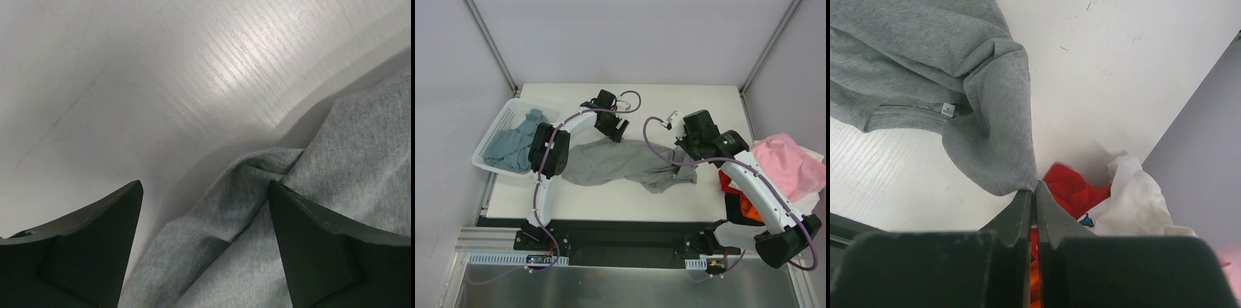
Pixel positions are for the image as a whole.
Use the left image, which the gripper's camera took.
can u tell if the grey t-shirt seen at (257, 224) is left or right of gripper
right

